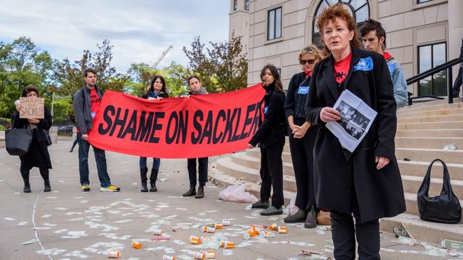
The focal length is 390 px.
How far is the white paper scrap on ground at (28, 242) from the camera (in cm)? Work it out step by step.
Endpoints: (20, 244), (38, 240)
True size ~ 19.3 cm
Size in pixels = sqrt((38 - 20)**2 + (244 - 240)**2) = 18 px
Depth = focal length * true size / size in pixels = 390 * 19.3 / 18 = 418.2 cm
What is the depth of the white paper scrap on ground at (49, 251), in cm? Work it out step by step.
Endpoints: (36, 251), (65, 251)
True size ~ 28.2 cm
Size in pixels = 65 - 36 = 29 px
Depth = focal length * true size / size in pixels = 390 * 28.2 / 29 = 379.2 cm
